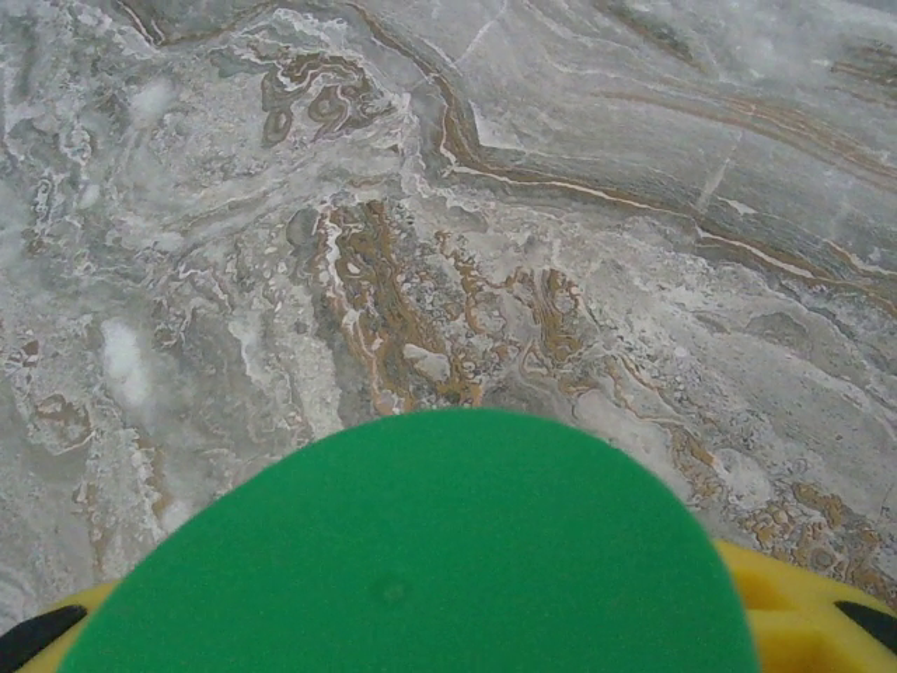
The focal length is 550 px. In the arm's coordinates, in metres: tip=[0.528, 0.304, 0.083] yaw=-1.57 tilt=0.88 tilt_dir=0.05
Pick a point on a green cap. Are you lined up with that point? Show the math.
Green cap: pixel (456, 540)
Where the gripper would land if it went straight down: (456, 544)
Offset right in the picture ≈ 0.002 m
Offset up in the picture ≈ -0.003 m
Picture right, in the arm's axes = (cos(yaw), sin(yaw)) = (cos(-1.57), sin(-1.57)) = (0.001, -1.000)
Picture up, in the arm's axes = (-sin(yaw), cos(yaw)) = (1.000, 0.001)
Move = offset right × picture right + offset up × picture up = 0.002 × (0.001, -1.000) + (-0.003) × (1.000, 0.001) = (-0.003, -0.002) m
Target = tip + move = (0.528, 0.304) + (-0.003, -0.002) = (0.525, 0.302) m
Distance to move = √((-0.003)² + (-0.002)²) = 0.004 m
Lined up (within 0.02 m)? 0.004 < 0.02, so yes
